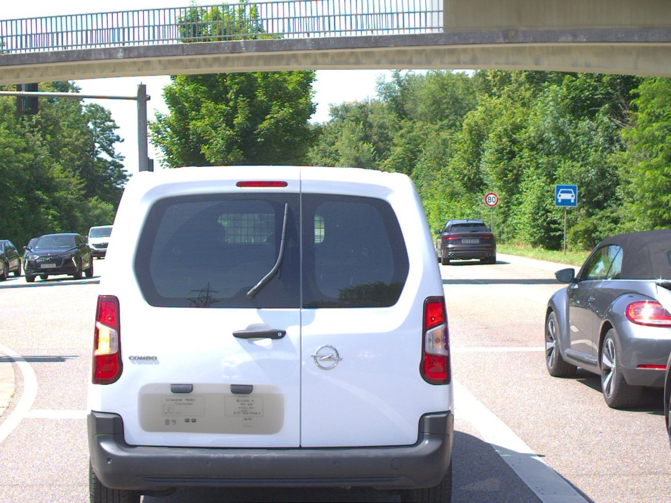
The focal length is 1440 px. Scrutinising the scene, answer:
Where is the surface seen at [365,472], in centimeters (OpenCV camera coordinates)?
(14, 101, 659)

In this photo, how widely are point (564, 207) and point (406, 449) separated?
196 feet

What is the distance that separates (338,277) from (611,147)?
170 feet

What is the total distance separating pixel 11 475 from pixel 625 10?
1283 inches

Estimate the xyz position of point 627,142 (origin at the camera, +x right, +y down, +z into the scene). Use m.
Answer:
(11.63, -4.30, 57.33)

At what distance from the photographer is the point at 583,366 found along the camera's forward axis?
46.1 ft

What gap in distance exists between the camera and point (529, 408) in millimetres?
12152

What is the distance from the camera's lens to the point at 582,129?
58.5 metres

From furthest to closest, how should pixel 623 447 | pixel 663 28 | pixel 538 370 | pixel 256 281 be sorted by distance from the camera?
pixel 663 28 → pixel 538 370 → pixel 623 447 → pixel 256 281

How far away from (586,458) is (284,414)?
3.43 metres

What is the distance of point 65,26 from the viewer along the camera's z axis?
38.8 meters

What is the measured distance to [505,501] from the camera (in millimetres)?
7931

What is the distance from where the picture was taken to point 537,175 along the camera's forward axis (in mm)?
69718

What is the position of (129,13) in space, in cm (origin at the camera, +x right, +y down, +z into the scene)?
(-550, -634, 3840)

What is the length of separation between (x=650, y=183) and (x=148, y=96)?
677 inches

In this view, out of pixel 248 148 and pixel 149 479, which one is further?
pixel 248 148

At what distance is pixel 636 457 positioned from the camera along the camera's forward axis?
9.59m

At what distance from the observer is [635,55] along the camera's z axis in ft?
117

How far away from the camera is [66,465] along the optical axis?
9174 millimetres

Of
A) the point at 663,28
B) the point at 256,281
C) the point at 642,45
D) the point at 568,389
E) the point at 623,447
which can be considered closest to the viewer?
the point at 256,281

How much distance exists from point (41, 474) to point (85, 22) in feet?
103

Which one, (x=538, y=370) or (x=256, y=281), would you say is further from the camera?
(x=538, y=370)
